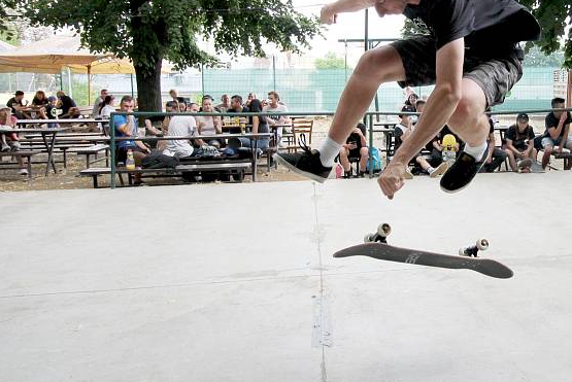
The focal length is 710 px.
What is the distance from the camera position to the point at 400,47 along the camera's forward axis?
3.65 meters

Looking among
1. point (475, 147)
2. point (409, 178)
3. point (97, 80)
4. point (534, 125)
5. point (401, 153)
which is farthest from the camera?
point (97, 80)

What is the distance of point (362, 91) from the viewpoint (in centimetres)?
360

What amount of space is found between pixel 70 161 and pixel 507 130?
980 centimetres

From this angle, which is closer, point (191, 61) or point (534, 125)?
point (191, 61)

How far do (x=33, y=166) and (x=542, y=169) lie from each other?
391 inches

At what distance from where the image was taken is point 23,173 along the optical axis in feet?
44.0

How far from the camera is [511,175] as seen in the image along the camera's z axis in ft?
31.0

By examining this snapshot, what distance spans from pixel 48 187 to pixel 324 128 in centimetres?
1417

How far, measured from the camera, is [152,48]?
15230mm

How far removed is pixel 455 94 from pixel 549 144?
8407 mm

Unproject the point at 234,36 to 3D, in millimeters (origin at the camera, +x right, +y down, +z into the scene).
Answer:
(-1270, -3838, 17724)

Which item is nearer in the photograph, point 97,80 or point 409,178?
point 409,178

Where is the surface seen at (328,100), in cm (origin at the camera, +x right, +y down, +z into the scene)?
(147, -314, 2450)

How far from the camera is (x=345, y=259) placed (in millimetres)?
5117

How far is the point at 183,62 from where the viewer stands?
19039mm

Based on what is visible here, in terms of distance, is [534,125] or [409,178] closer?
[409,178]

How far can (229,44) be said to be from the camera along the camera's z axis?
59.8 ft

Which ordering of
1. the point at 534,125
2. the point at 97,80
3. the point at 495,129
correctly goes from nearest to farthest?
the point at 495,129 < the point at 534,125 < the point at 97,80

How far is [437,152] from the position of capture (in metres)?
10.6

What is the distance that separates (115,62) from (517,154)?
20.6m

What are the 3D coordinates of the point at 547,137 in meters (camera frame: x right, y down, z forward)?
(4.08, -0.84, 10.81)

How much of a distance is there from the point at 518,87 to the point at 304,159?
64.7ft
